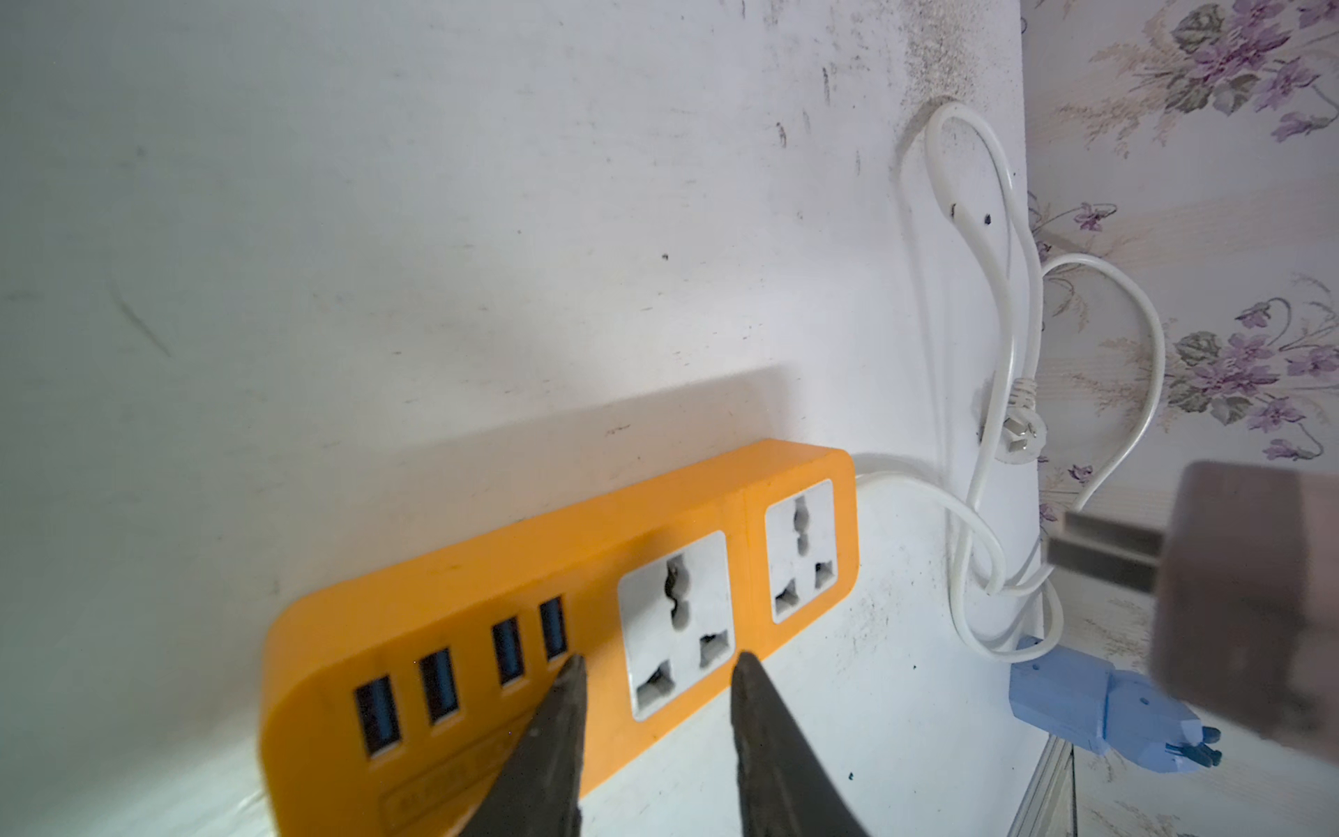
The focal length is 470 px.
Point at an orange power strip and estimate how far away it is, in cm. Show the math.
Pixel: (690, 568)
Opposite edges: (261, 755), (858, 556)
Span in the image = √((858 − 261)² + (755 − 556)²) = 629 px
Physical span ≈ 15.3 cm
Depth = focal length × physical span / span in the image = 470 × 15.3 / 629 = 11.4 cm
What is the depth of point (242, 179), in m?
0.086
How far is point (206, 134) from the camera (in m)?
0.082
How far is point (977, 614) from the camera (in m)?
0.315
